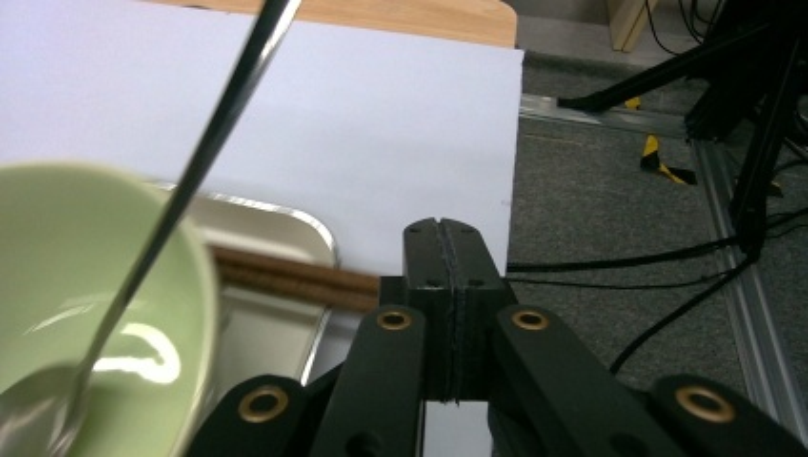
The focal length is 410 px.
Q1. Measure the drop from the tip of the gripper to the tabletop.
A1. 5.7 centimeters

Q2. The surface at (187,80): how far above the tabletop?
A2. 0.0 centimeters

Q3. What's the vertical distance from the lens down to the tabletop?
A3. 15.6 centimeters

